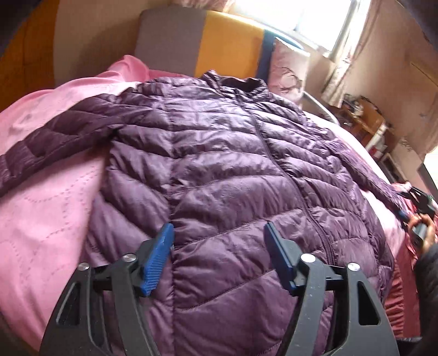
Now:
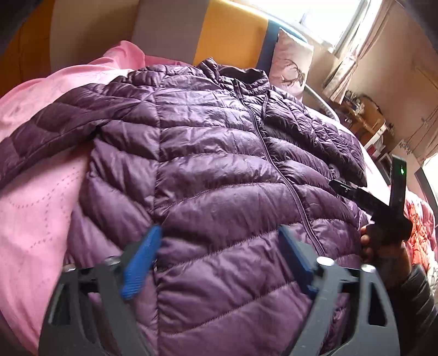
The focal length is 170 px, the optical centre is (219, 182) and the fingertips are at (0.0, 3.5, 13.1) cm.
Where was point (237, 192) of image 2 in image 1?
[243, 181]
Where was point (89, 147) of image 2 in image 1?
[107, 148]
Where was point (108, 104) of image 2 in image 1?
[123, 111]
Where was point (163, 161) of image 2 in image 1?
[176, 158]
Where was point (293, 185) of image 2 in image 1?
[292, 178]
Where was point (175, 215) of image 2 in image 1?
[190, 199]
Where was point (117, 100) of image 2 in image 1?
[130, 107]
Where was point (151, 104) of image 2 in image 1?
[162, 111]
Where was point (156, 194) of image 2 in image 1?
[172, 182]
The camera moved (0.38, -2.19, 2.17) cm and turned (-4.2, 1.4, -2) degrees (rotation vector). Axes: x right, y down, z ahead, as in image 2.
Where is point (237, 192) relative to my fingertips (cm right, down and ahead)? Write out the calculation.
In image 1: (243, 181)
Lens distortion: small
With the camera's turn undone = (243, 181) rotated by (4.2, -1.4, 2) degrees = (239, 169)
Disparity in y = 169 - 192 = -23 px
Pixels from centre = 169 - 182 = -13 px
Depth = (focal length · move down - pixels from centre · move ahead) / disparity = (170 · (-2.19) - (-13) · 2.17) / (-23) = (-372.3 - (-28.21)) / (-23) = -344.09 / (-23) = 15.0 cm
Right of the camera = (x - centre x) · depth / focal length = (237 - 219) · 15.0 / 170 = 1.6 cm
Down from the camera = (y - centre y) · depth / focal length = (192 - 182) · 15.0 / 170 = 0.9 cm
From the fingertips = (right, down, depth) - fingertips = (1.6, 0.9, 15.0) - (0.0, 3.5, 13.1) = (1.6, -2.6, 1.9) cm
Would closing now pinch that exact spot? no
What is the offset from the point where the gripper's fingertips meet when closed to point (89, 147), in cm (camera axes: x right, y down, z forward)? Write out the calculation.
In image 1: (107, 148)
Lens distortion: large, but it mostly cancels out here
With the camera's turn undone = (107, 148) rotated by (4.2, -1.4, 2) degrees = (100, 130)
Disparity in y = 130 - 147 = -17 px
Pixels from centre = 130 - 182 = -52 px
Depth = (focal length · move down - pixels from centre · move ahead) / disparity = (170 · (-2.19) - (-52) · 2.17) / (-17) = (-372.3 - (-112.84)) / (-17) = -259.46 / (-17) = 15.3 cm
Right of the camera ≈ -15.4 cm
Down from the camera ≈ -4.1 cm
From the fingertips = (right, down, depth) - fingertips = (-15.4, -4.1, 15.3) - (0.0, 3.5, 13.1) = (-15.4, -7.6, 2.2) cm
Would closing now pinch that exact spot? no
